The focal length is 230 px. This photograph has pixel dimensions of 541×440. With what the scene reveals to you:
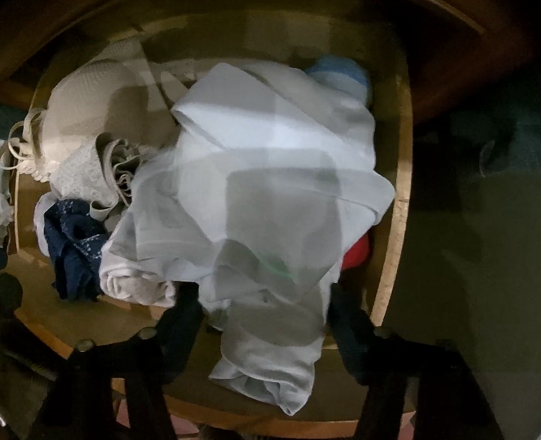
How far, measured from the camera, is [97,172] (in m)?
0.112

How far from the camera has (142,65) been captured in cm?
14.3

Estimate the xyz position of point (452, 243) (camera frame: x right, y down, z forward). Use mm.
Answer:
(201, 24, 194)

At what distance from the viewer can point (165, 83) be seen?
159mm

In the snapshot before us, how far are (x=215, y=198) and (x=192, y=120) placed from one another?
1.56 inches

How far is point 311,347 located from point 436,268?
0.211 meters

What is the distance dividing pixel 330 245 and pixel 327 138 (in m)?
0.051

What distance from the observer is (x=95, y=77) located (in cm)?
12.1

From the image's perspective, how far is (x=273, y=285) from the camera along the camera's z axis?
0.105 meters

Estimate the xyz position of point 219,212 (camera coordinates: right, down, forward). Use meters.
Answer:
(-0.025, -0.004, 0.112)

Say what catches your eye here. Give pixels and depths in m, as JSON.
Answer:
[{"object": "pale blue-white garment", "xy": [265, 161], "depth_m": 0.107}]

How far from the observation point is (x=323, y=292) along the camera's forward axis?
0.109m

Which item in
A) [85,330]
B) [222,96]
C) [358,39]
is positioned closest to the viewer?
[222,96]

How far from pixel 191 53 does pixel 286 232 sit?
202 millimetres

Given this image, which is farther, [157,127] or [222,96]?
[157,127]

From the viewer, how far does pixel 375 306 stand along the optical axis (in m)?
0.125

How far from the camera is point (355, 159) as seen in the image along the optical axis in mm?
107

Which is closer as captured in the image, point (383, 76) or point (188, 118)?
point (188, 118)
